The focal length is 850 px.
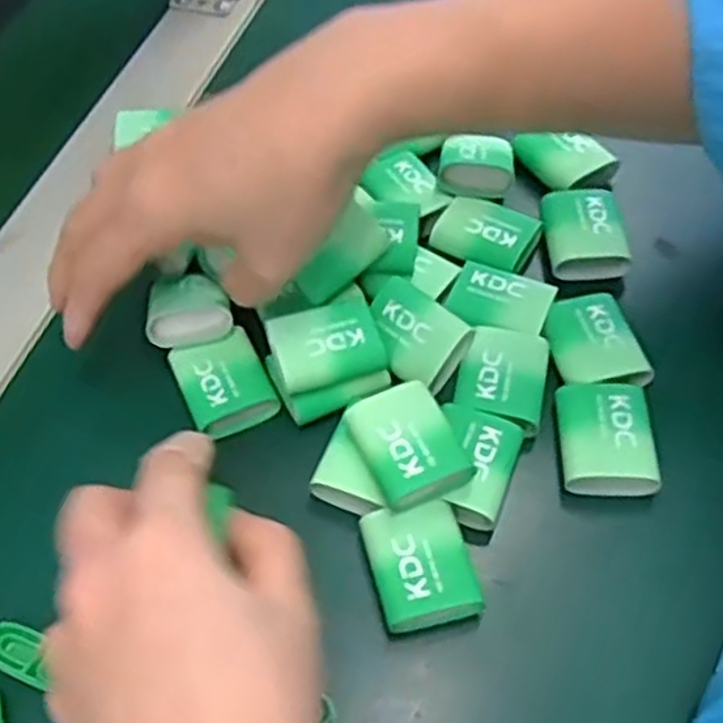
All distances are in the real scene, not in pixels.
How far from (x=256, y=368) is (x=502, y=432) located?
10.2 centimetres

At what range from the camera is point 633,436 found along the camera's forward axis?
0.328m

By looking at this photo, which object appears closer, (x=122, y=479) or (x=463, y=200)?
(x=122, y=479)

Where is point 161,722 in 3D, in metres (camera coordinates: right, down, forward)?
(-0.048, 0.087, 0.201)

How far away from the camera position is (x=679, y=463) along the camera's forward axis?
342mm

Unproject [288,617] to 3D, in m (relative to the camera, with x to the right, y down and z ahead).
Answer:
(-0.020, 0.069, 0.228)

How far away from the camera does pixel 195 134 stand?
0.916 feet

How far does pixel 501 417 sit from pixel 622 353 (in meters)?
0.059

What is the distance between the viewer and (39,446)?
1.118ft

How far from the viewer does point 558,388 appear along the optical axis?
34.6 cm

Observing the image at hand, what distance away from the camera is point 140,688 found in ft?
0.673

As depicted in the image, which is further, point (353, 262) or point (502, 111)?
point (353, 262)

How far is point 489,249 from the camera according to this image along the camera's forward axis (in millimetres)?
385

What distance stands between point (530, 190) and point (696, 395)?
0.132 m

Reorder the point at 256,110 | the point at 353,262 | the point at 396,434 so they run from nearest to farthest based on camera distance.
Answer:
the point at 256,110
the point at 396,434
the point at 353,262

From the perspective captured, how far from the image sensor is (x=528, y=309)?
1.195 feet

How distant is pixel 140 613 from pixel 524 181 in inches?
11.77

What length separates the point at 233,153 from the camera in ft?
0.900

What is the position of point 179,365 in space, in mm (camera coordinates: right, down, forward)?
(-75, 2, 349)

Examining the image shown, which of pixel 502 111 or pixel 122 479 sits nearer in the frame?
pixel 502 111

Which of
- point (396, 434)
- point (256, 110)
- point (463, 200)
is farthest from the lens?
point (463, 200)

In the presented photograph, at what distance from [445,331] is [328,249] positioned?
2.26 inches

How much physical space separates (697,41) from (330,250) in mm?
146
